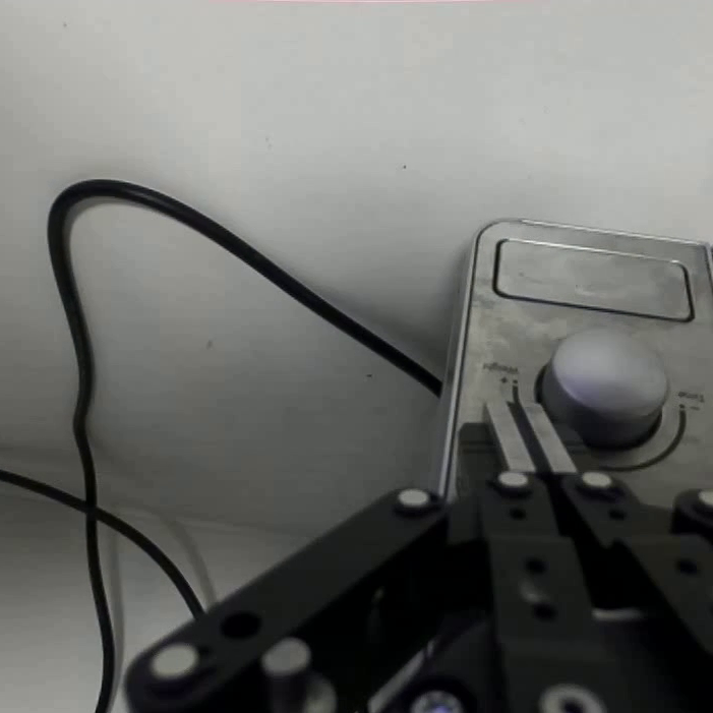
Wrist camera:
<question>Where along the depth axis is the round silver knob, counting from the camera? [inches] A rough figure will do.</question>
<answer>7 inches.</answer>
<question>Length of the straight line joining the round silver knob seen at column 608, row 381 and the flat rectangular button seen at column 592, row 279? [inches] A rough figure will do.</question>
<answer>Best guess: 2 inches.</answer>
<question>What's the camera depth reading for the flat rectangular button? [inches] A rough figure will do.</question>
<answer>Its depth is about 9 inches.</answer>
